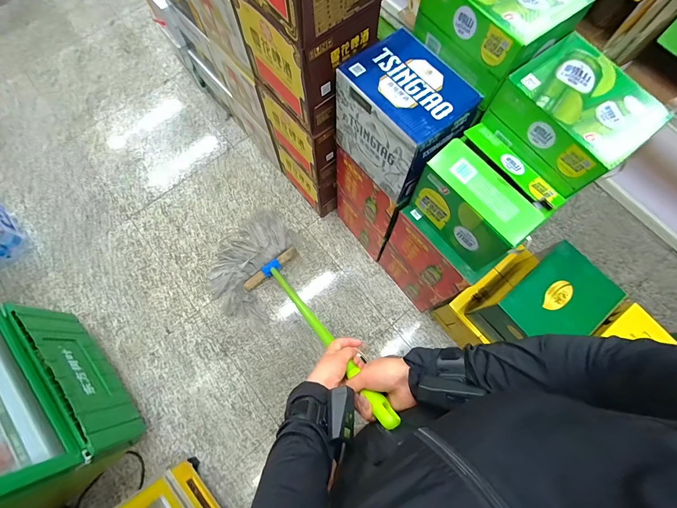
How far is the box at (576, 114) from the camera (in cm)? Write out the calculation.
Endpoints: (523, 65), (625, 161)
True size ≈ 30.8 cm
Apparent size = √((625 − 523)² + (161 − 65)²) = 140 px
Focal length ≈ 330 px
Distance from the camera = focal length × true size ÷ apparent size = 330 × 30.8 ÷ 140 = 72.6 cm
